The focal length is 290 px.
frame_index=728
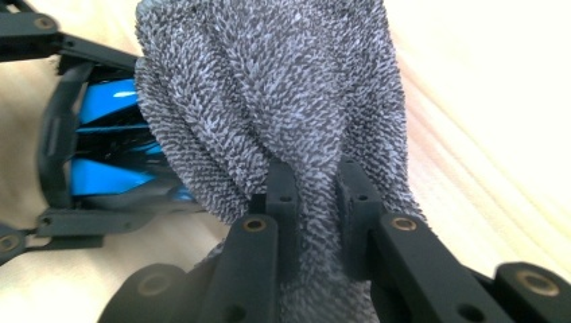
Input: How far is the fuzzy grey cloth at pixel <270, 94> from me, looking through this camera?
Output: ~0.089 m.
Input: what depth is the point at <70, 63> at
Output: ~0.127 m.
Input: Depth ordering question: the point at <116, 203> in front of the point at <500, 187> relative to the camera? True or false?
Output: True.
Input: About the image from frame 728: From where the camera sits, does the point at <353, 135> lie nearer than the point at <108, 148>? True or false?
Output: True.
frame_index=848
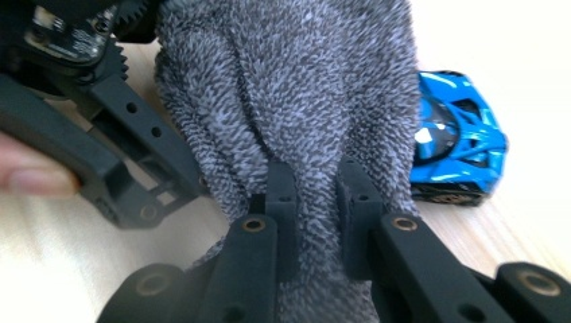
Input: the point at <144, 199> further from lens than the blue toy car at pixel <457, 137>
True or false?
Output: False.
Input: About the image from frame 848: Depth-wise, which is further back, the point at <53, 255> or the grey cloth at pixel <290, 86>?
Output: The point at <53, 255>.
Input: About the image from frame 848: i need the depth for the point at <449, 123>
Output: ~0.143 m.
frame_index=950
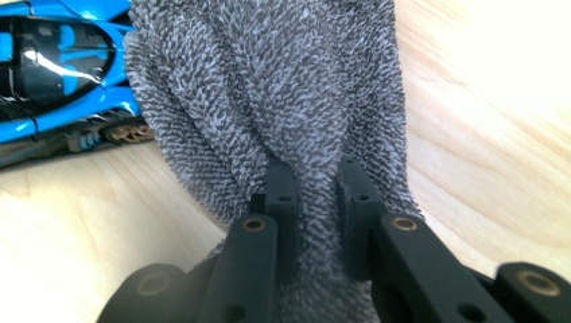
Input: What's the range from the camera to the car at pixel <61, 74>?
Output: ~0.112 m.
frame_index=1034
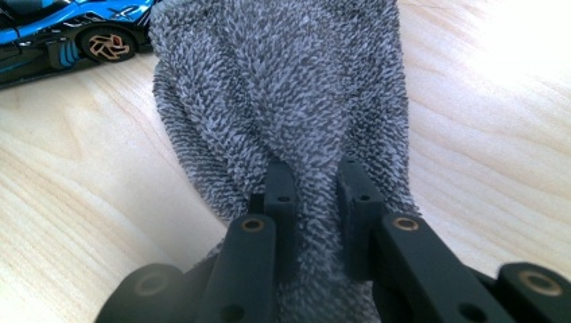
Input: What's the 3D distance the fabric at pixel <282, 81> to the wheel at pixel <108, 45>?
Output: ~0.097 m.
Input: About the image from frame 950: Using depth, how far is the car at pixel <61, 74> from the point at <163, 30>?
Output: ~0.052 m.
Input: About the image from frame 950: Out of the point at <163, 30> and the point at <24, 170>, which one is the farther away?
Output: The point at <24, 170>.
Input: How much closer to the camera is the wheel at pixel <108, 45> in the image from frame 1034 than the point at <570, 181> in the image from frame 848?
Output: 0.028 m.
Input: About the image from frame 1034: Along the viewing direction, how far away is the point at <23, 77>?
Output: ~0.137 m.
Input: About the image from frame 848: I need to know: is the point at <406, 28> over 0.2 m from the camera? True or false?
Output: False.
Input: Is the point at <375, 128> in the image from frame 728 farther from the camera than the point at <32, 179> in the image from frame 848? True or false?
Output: True.
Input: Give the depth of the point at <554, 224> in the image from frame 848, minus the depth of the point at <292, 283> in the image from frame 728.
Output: 0.073 m.
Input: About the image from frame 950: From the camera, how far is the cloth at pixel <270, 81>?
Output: ~0.091 m.
